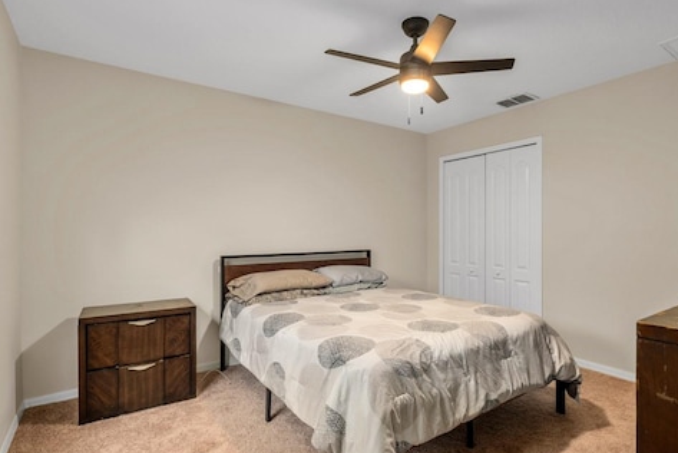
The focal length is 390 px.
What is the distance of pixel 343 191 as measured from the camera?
4.40 meters

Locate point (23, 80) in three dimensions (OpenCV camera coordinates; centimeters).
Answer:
(-220, -102, 296)

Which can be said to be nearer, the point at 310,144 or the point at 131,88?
the point at 131,88

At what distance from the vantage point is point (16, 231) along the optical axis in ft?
9.10

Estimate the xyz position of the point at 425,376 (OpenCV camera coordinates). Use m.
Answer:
(0.42, 0.73, 1.88)

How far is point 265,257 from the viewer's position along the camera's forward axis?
3846 mm

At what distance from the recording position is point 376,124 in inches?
184

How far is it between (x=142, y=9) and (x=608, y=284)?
4019 millimetres

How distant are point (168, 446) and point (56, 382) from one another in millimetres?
1277

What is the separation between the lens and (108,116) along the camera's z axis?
3.23 meters

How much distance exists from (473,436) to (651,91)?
2.95m

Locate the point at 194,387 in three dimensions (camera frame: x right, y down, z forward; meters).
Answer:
(-1.06, 1.20, 3.01)

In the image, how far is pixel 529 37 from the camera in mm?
2572

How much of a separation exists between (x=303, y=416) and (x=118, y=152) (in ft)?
8.25

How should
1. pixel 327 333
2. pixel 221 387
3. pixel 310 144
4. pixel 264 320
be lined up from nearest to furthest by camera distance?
pixel 327 333 < pixel 264 320 < pixel 221 387 < pixel 310 144

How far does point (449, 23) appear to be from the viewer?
1934 millimetres

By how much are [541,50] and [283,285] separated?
266cm

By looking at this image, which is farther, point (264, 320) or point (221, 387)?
point (221, 387)

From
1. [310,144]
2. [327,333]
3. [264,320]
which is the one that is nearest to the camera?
[327,333]

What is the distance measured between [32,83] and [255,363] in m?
2.54

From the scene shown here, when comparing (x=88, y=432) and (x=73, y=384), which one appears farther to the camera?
(x=73, y=384)

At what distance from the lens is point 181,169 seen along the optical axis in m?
3.51

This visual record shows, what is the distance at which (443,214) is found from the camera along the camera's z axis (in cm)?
487
